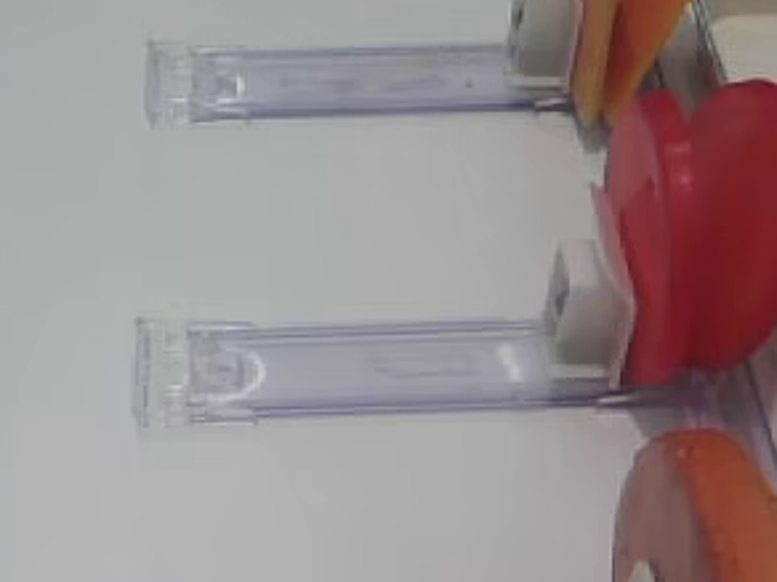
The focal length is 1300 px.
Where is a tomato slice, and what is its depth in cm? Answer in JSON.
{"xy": [754, 187], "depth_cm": 34.6}
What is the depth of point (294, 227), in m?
0.44
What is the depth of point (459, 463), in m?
0.39
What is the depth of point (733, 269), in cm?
34.9
